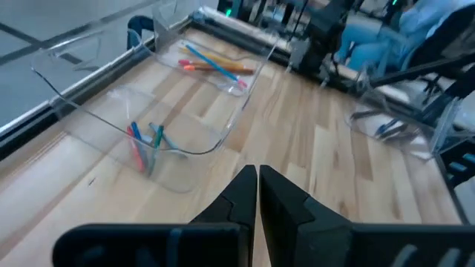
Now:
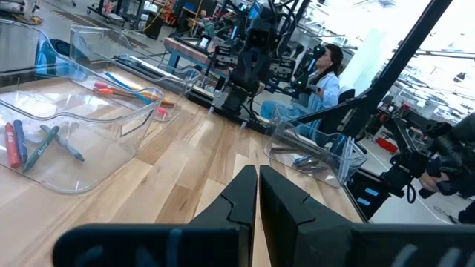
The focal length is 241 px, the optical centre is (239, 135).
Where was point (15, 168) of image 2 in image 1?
[142, 173]
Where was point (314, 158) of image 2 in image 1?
[402, 122]
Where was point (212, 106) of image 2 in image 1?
[290, 66]
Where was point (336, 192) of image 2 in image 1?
[424, 165]
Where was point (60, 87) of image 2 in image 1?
[152, 70]
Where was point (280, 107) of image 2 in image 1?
[368, 62]
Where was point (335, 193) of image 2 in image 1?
[423, 166]
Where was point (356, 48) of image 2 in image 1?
out of view
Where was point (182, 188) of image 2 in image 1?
hidden
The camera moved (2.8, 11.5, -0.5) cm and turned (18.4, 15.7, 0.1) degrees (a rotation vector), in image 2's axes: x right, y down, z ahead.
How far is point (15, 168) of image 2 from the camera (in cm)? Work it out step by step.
In image 1: (142, 173)
Lens distortion: small
With the camera's turn undone = (142, 173) rotated by (-18.4, -15.7, -0.1) degrees = (33, 277)
Parallax in y = 277 − 168 = 109 px
Pixels from centre = 277 − 135 = 142 px
Depth = (focal length × move down − pixels from centre × move ahead) / parallax = (241 × 11.5 − 142 × (-0.5)) / 109 = (2771.5 − (-71)) / 109 = 2842.5 / 109 = 26.1 cm
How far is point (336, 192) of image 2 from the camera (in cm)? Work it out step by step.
In image 1: (424, 165)
Lens distortion: small
With the camera's turn undone = (424, 165) rotated by (-18.4, -15.7, -0.1) degrees = (346, 238)
Parallax in y = 238 − 192 = 46 px
Pixels from centre = 238 − 135 = 103 px
Depth = (focal length × move down − pixels from centre × move ahead) / parallax = (241 × 11.5 − 103 × (-0.5)) / 46 = (2771.5 − (-51.5)) / 46 = 2823 / 46 = 61.4 cm
